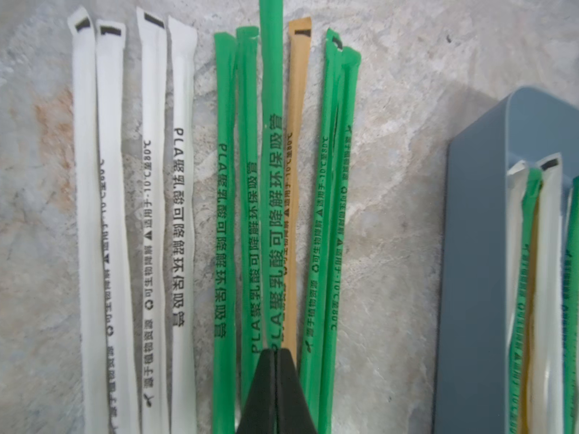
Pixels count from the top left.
(1) From this vantage point, how far off is the table located at (x=8, y=225) in centimetres?
Solution: ~10 centimeters
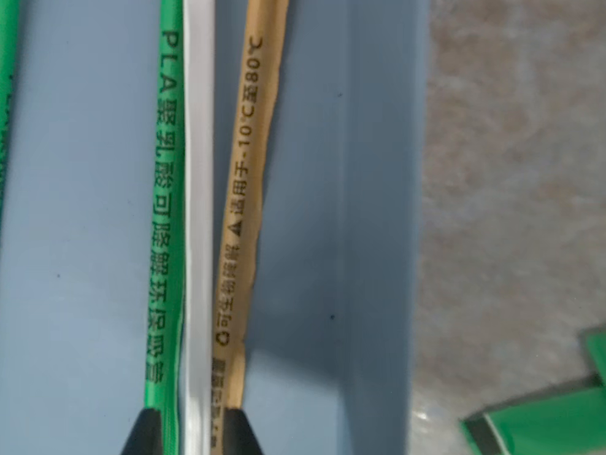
(2) From this vantage point, how far off is the tan straw located at (x=264, y=83) in centimetres?
Solution: ~10 centimeters
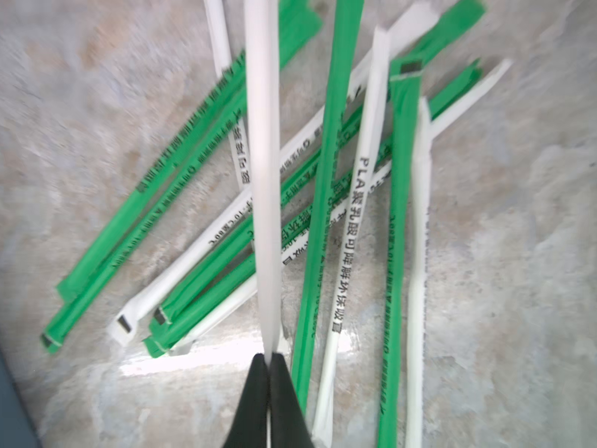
(3) From this vantage point, how far off is the spot at (x=299, y=77) in centimetres?
Solution: ~14 centimeters
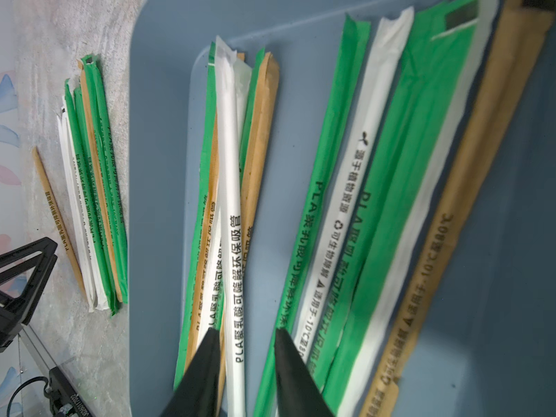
(4) From this vantage point, how far off is the white printed straw located at (x=234, y=253) in centimetres?
Solution: ~13 centimeters
